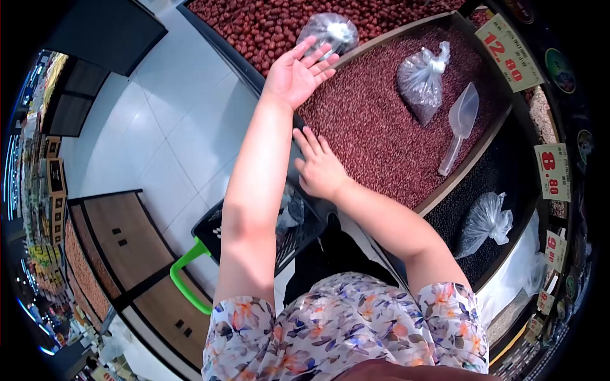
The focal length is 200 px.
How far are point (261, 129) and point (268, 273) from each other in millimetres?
210

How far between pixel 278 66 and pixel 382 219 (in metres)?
0.306

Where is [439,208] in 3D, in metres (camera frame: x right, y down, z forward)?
(0.351, 0.026, 0.409)

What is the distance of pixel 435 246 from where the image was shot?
0.256 m

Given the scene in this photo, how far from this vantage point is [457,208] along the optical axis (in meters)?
0.398

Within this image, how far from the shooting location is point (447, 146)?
0.403 metres

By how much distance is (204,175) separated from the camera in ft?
4.436

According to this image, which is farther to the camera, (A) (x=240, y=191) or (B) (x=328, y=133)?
(B) (x=328, y=133)

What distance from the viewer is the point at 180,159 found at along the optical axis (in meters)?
1.397

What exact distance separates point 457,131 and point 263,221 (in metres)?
0.504

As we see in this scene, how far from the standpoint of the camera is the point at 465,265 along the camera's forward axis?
0.413m

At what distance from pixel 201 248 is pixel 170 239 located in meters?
1.066

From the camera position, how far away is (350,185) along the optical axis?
380 mm

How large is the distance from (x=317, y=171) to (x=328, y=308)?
253 mm

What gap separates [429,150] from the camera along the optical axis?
0.419 m

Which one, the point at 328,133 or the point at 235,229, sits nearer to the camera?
the point at 235,229

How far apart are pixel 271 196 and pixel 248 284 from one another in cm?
13.4

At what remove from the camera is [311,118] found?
0.431 m

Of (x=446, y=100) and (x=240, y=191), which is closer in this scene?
(x=240, y=191)

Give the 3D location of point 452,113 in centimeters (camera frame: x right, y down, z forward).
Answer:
(39.8, -22.5, 36.4)

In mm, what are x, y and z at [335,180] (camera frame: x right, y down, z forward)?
(66, -36, 382)
